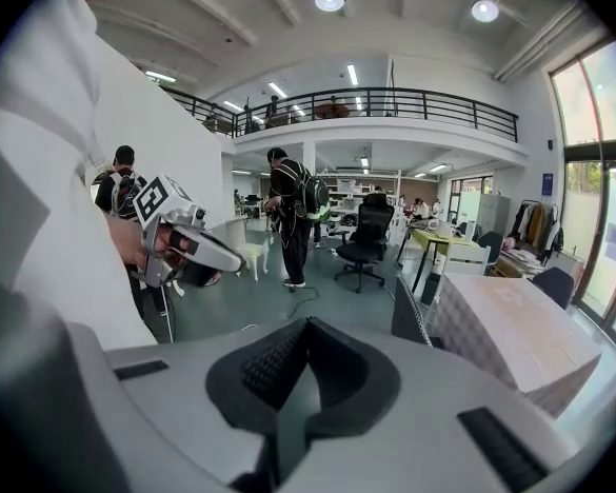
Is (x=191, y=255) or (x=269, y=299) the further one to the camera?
(x=269, y=299)

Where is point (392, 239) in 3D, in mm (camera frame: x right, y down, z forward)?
(2122, -165, 3715)

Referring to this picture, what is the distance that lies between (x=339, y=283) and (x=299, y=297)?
1.900 ft

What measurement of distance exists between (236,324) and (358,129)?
3971 mm

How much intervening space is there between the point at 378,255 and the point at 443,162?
4.896 m

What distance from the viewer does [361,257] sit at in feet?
5.665

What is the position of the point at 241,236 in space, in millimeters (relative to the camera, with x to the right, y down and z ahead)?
(-1065, -157, 2454)

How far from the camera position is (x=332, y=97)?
9.901 feet

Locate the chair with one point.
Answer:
(410, 309)

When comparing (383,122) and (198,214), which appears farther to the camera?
(383,122)

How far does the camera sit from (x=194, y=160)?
183.6 centimetres

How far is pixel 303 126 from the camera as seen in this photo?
3.104 meters

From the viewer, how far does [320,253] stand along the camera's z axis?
3.076 m

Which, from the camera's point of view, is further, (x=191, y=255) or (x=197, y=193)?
(x=197, y=193)

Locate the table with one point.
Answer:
[515,333]

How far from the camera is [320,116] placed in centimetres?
357.6

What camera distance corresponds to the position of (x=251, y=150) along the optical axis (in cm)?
393.0

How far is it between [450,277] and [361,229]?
59.60 inches

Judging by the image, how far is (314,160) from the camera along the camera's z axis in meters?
3.485
